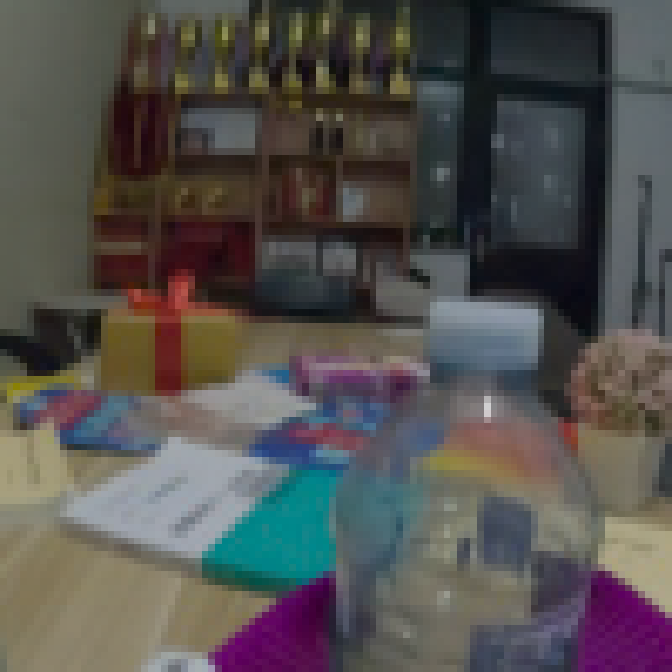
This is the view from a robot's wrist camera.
<question>Next, the distance between the surface at [252, 527] and the wooden table at [36, 594]. Answer in m. Format: JSON</question>
<answer>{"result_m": 0.18}</answer>
<question>Could you figure out which of the wooden table at [36, 594] and the surface at [655, 171] is farther away? Format: JSON</question>
<answer>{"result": "surface at [655, 171]"}</answer>
<question>Which is closer to where the photo was taken from, the surface at [426, 84] or the surface at [137, 574]? Format: JSON</question>
<answer>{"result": "surface at [137, 574]"}</answer>
